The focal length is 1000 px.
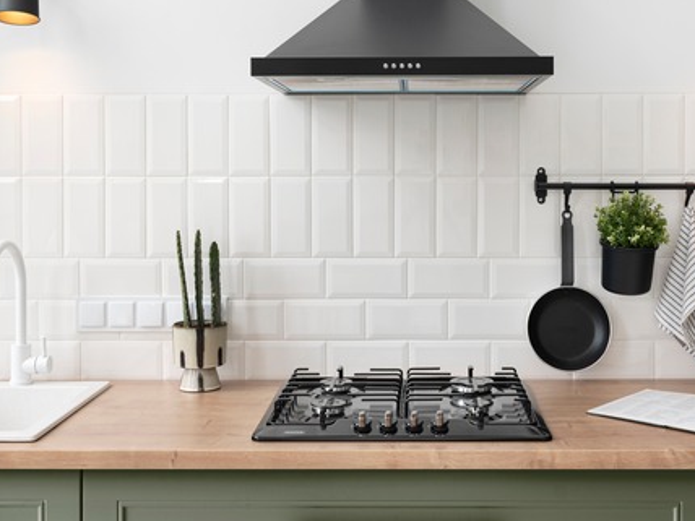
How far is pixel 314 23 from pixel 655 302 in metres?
1.16

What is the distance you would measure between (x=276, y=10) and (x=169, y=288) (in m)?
0.80

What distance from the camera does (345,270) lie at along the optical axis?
269 cm

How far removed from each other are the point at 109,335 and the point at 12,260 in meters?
0.32

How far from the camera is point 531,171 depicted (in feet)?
8.69

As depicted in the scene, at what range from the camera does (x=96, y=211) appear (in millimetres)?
2729

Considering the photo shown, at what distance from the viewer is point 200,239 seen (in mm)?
2604

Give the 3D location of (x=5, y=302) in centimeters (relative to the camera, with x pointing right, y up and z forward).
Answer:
(-92, -11, 275)

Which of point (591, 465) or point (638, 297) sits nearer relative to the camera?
point (591, 465)

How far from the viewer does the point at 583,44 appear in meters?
2.63

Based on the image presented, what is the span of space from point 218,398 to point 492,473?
800mm

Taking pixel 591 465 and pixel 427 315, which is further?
pixel 427 315

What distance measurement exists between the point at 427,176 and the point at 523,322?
18.5 inches

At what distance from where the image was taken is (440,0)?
7.96 ft

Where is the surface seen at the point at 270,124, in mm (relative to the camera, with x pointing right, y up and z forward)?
(-204, 364, 2688)

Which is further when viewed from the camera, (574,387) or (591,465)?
(574,387)

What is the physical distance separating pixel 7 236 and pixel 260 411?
36.3 inches

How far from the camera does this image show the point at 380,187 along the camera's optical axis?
268 cm

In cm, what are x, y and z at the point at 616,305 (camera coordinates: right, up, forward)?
(73, -12, 265)

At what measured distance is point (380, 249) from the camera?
269 cm

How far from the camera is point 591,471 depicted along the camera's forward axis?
197 cm
